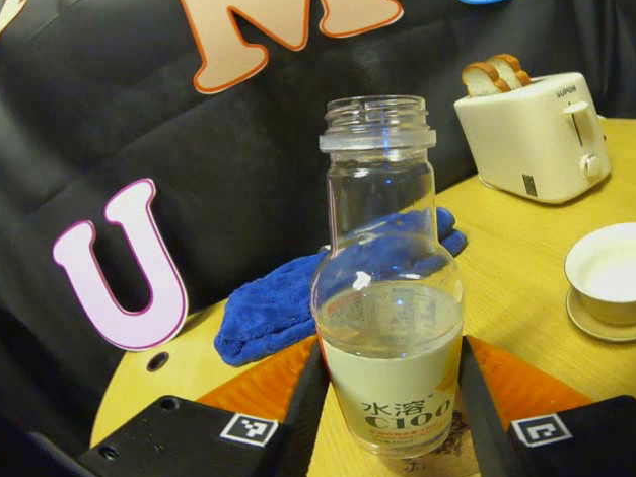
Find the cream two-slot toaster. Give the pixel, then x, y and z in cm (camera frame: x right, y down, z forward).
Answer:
[534,136], at (22.2, -12.0, 26.8)

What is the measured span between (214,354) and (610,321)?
422 millimetres

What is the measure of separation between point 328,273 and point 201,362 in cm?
37.1

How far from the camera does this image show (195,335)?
1.548 feet

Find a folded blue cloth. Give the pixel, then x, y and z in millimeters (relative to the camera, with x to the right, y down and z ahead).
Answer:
(286, 302), at (-39, 85, 375)

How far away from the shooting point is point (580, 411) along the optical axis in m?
0.053

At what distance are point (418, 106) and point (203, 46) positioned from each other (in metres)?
0.452

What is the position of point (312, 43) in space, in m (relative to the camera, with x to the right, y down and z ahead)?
(-0.025, -0.320, 0.399)

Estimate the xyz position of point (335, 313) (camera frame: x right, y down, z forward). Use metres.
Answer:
(0.005, 0.027, 0.102)

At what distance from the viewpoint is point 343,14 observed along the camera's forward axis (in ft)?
1.239

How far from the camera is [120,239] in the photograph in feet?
1.605

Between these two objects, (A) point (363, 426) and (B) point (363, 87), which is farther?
(B) point (363, 87)

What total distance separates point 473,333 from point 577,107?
11.11 inches

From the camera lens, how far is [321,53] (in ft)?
1.341

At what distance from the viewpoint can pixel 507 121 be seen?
0.289 m

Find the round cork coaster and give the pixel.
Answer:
(447, 461)

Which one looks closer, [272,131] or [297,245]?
[272,131]

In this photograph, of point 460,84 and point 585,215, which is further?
point 460,84

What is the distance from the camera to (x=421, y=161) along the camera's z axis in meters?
0.089

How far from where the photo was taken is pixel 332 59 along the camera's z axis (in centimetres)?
41.6
